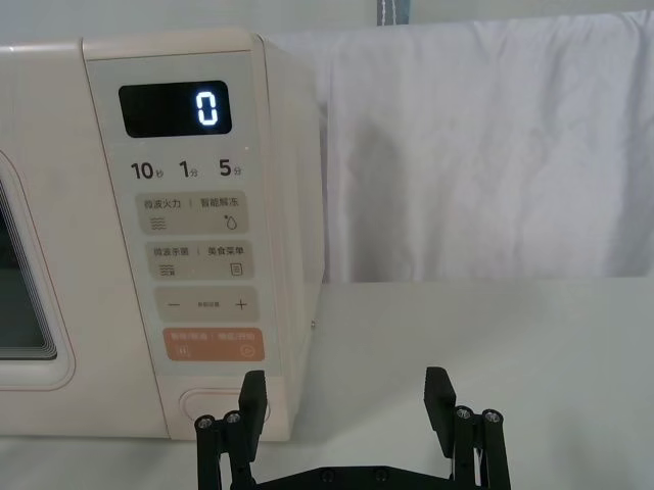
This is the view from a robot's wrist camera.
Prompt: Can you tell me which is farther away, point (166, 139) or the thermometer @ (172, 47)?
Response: not in this picture

Prompt: If you measured straight from point (227, 235) to point (445, 386) with a ruler, what would you get in mm? Digits only.
Response: 126

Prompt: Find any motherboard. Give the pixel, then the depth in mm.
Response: no motherboard in view

Prompt: If you stretched a string from the wide cream button @ (209, 405) straight to point (97, 319), how long would it be in mm? Digits only.
Response: 85

